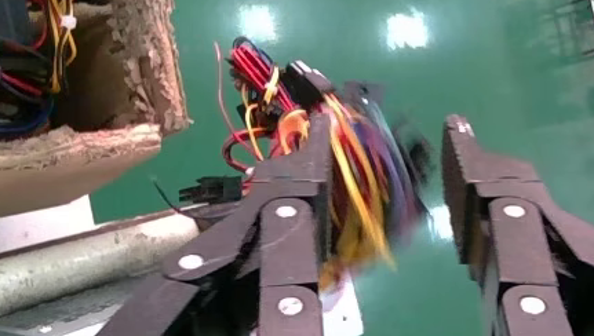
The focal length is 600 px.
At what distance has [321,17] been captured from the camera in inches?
72.24

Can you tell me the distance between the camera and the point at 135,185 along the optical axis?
1.399 meters

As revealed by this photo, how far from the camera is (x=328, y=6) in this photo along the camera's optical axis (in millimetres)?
1860

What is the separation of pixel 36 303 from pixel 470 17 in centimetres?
236.2

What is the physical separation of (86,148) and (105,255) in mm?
84

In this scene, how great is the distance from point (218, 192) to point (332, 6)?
1627 mm

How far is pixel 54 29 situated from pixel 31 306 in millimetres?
145

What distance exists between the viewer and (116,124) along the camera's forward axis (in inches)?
13.51

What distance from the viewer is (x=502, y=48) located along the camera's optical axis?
8.376ft

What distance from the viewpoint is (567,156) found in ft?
9.309

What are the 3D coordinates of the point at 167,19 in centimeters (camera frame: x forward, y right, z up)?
(32.9, -7.0, 8.1)

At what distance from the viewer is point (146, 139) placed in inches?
12.27

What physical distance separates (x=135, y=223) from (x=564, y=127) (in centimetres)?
287.4

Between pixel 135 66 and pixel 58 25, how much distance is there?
0.065m

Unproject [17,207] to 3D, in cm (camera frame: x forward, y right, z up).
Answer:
(35.5, -15.7, -2.2)

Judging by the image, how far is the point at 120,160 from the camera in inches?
12.23

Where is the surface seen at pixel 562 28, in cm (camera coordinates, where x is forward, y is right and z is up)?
(300.6, 139.7, 73.3)

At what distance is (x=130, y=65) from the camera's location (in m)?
0.329
